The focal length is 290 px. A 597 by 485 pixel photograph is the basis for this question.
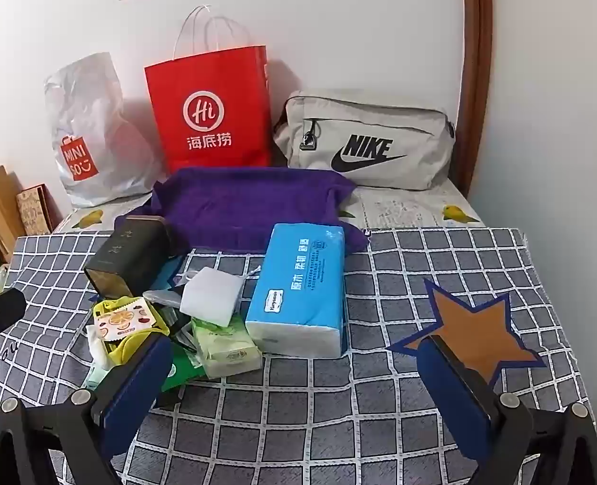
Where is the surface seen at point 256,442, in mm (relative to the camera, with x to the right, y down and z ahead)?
(-37, 176, 214)

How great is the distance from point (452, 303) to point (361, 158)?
0.32 meters

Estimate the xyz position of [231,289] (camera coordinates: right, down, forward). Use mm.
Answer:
(-68, 47, 290)

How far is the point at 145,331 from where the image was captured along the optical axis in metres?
0.24

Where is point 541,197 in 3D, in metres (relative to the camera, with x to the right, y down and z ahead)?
(0.471, -0.091, 0.420)

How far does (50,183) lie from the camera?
2.264 feet

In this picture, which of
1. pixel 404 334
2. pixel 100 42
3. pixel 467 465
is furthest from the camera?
pixel 100 42

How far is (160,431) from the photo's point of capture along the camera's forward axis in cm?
21.3

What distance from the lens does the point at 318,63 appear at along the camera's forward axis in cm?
57.1

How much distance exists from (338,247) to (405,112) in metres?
0.36

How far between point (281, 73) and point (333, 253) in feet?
1.58

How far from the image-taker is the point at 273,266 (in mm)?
310

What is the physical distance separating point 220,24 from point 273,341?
0.64m

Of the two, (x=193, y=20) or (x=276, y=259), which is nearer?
(x=276, y=259)

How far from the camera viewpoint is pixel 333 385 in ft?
0.84

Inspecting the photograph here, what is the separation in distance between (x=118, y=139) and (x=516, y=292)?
736 millimetres

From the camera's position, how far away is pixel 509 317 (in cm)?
29.3

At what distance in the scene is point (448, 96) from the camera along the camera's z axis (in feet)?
1.99

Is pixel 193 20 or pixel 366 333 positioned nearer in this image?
pixel 366 333

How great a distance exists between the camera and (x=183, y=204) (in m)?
0.52

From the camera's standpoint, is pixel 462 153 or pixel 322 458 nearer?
pixel 322 458

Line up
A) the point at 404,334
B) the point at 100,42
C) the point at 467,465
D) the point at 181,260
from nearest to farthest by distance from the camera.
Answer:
the point at 467,465, the point at 404,334, the point at 181,260, the point at 100,42

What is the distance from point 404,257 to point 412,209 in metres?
0.14
